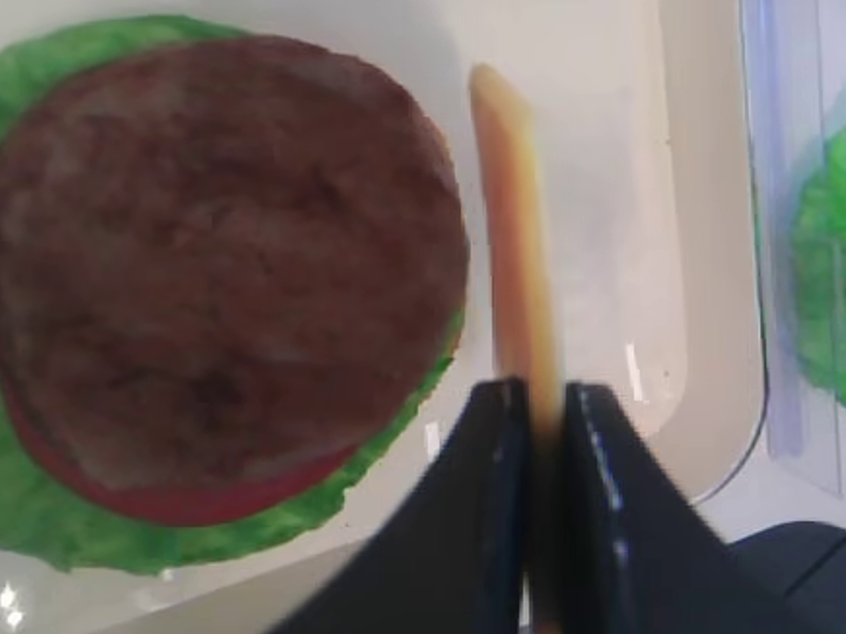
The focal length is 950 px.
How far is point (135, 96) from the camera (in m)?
0.169
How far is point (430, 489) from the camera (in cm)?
8.4
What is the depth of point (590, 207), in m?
0.256
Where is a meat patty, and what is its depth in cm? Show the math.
Position in the image: (220, 253)
Endpoints: (185, 45), (256, 481)
Apparent size = √((256 - 185)² + (481 - 45)²) = 442 px
Actual size ≈ 8.5 cm
Depth = focal length × actual size / apparent size = 950 × 8.5 / 442 = 18.3 cm
